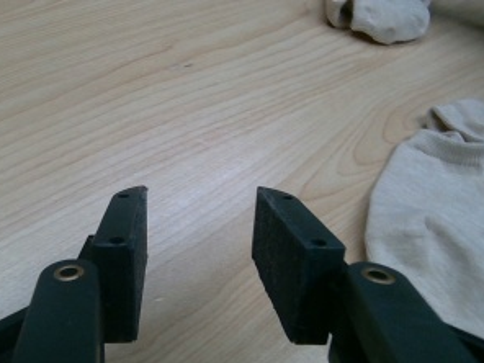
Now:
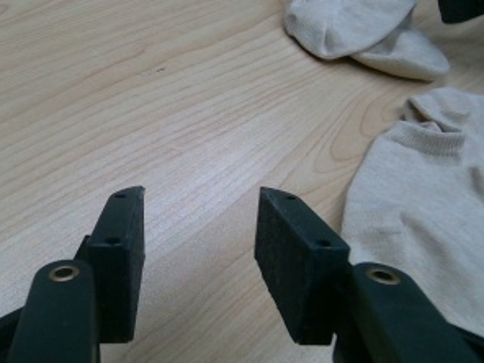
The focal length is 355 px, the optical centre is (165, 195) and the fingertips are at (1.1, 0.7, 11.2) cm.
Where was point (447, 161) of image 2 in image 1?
[468, 170]
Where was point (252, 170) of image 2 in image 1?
[278, 169]
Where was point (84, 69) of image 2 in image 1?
[113, 60]
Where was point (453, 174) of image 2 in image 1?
[475, 183]
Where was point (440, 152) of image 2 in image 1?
[462, 162]
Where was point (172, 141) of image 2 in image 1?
[200, 136]
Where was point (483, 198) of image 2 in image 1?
out of view
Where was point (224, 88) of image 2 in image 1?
[250, 87]
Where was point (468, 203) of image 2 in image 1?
out of view
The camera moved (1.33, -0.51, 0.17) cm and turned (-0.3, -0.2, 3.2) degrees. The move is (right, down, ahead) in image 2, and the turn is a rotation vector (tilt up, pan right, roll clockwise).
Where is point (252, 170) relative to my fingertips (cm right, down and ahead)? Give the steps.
Same point in image 1: (278, 169)
Lens distortion: small
Corrected for the turn = (278, 169) rotated by (0.3, 0.2, -3.2) degrees = (278, 161)
Disparity in x = 278 - 252 = 26 px
Pixels from centre = 278 - 165 = 113 px
Depth = (focal length * move right - pixels from centre * move ahead) / disparity = (355 * 1.33 - 113 * 0.17) / 26 = (472.15 - 19.21) / 26 = 452.94 / 26 = 17.4 cm
Right of the camera = (x - centre x) * depth / focal length = (252 - 165) * 17.4 / 355 = 4.3 cm
Down from the camera = (y - centre y) * depth / focal length = (170 - 195) * 17.4 / 355 = -1.2 cm
Offset = (right, down, depth) - fingertips = (4.3, -1.2, 17.4) - (1.1, 0.7, 11.2) = (3.2, -1.9, 6.2) cm
Between the fingers? no
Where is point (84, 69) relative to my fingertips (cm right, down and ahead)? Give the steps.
Same point in image 1: (113, 60)
Lens distortion: small
Corrected for the turn = (113, 60) rotated by (0.3, 0.2, -3.2) degrees = (107, 61)
Disparity in x = 107 - 84 = 23 px
Pixels from centre = 107 - 165 = -58 px
Depth = (focal length * move right - pixels from centre * move ahead) / disparity = (355 * 1.33 - (-58) * 0.17) / 23 = (472.15 - (-9.86)) / 23 = 482.01 / 23 = 21.0 cm
Right of the camera = (x - centre x) * depth / focal length = (84 - 165) * 21.0 / 355 = -4.8 cm
Down from the camera = (y - centre y) * depth / focal length = (69 - 195) * 21.0 / 355 = -7.5 cm
Offset = (right, down, depth) - fingertips = (-4.8, -7.5, 21.0) - (1.1, 0.7, 11.2) = (-5.9, -8.2, 9.8) cm
Between the fingers? no
